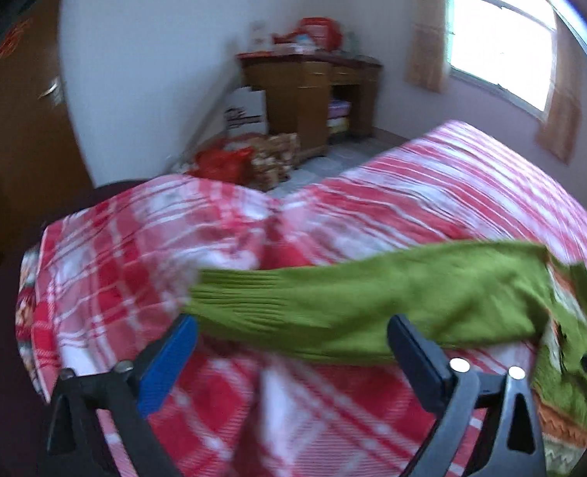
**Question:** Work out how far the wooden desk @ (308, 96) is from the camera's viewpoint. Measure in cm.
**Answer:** 131.2 centimeters

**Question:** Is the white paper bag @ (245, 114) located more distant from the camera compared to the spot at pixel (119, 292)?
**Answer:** yes

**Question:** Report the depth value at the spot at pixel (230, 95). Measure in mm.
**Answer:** 1434 millimeters

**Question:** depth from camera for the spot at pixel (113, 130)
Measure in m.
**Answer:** 0.971 meters

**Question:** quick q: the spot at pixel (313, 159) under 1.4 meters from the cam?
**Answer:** no

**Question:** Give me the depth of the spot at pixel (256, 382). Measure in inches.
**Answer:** 5.2 inches

